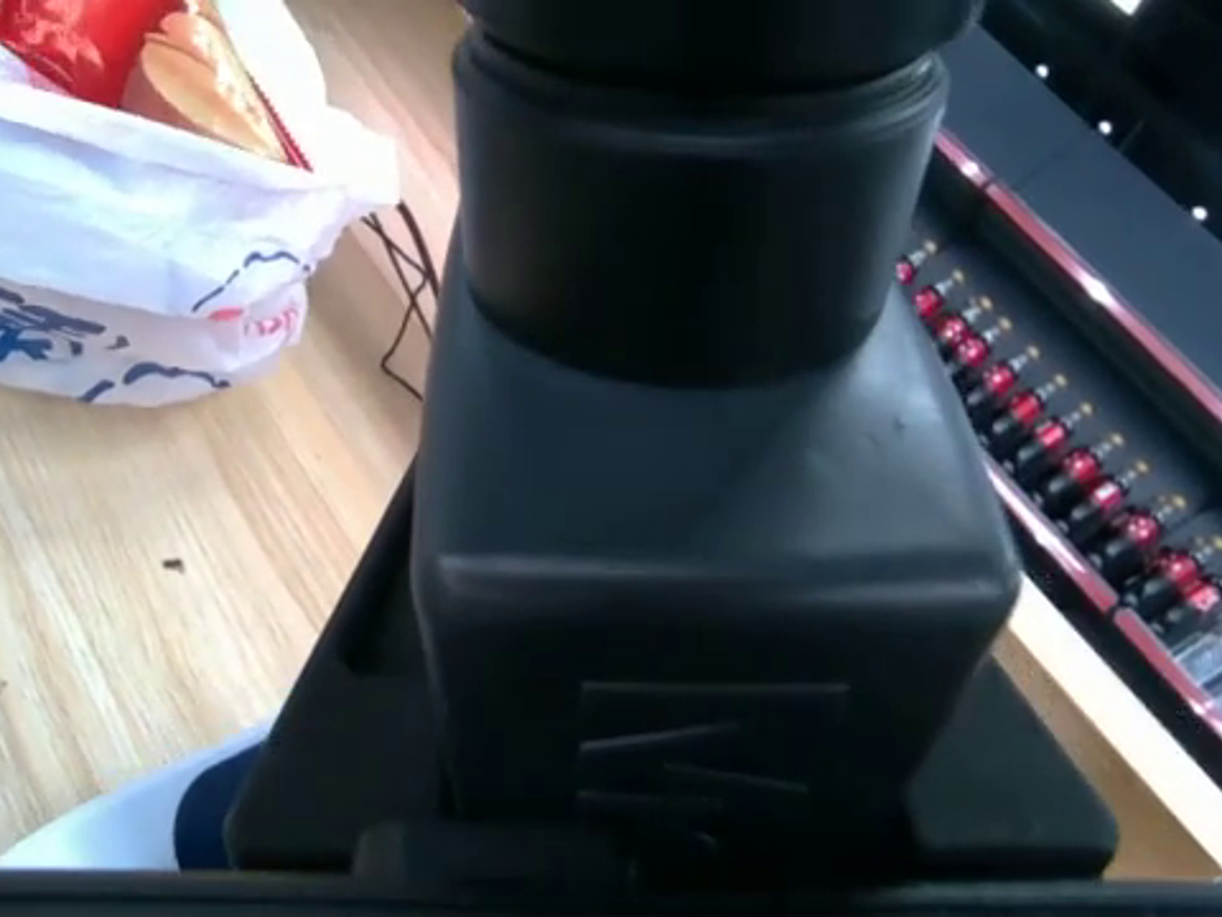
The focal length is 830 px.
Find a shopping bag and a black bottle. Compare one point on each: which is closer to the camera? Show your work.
Shopping bag: at (14, 238), depth ≈ 16.7 cm
Black bottle: at (1101, 505), depth ≈ 156.4 cm
Compare the depths: 16.7 < 156.4
Closer to the camera: shopping bag
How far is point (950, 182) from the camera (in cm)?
175.1
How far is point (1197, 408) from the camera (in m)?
1.483
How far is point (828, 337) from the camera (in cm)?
6.0
